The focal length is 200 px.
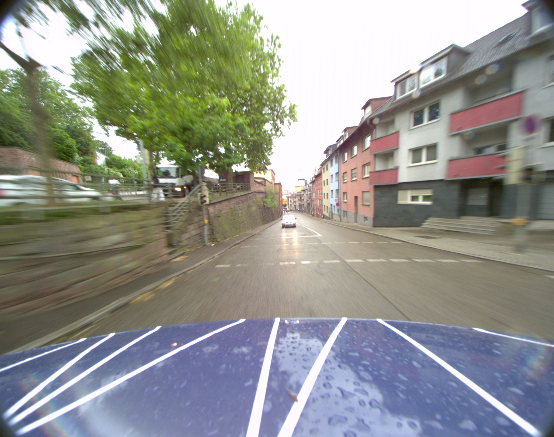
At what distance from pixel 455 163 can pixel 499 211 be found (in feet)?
12.3

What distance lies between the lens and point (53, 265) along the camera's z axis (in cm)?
331

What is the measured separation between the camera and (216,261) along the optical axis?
7.99 m

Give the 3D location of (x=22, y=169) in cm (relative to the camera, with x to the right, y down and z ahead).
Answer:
(-2855, -550, 2238)

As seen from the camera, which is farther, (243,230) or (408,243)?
(243,230)

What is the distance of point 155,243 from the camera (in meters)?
5.89

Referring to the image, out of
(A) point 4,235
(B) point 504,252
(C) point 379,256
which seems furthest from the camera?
(C) point 379,256

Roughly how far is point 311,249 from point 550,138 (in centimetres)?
1428

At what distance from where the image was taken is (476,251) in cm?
743

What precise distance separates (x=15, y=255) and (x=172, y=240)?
197 inches

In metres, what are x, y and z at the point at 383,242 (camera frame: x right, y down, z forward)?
(5.68, 1.28, 10.52)

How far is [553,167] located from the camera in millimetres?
8794

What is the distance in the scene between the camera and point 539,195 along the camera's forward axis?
9421mm

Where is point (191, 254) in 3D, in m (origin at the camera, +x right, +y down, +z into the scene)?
(-3.85, 1.61, 8.91)

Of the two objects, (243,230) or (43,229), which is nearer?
(43,229)

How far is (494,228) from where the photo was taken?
34.1ft

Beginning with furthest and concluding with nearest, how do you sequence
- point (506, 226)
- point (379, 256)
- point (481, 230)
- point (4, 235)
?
point (379, 256)
point (481, 230)
point (506, 226)
point (4, 235)

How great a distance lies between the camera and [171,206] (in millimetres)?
11219

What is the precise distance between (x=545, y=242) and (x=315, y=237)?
947 cm

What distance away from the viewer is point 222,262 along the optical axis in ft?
25.1

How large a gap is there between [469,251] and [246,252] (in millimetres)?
8894

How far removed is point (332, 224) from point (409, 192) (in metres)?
12.2

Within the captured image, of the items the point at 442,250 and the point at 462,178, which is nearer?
the point at 442,250
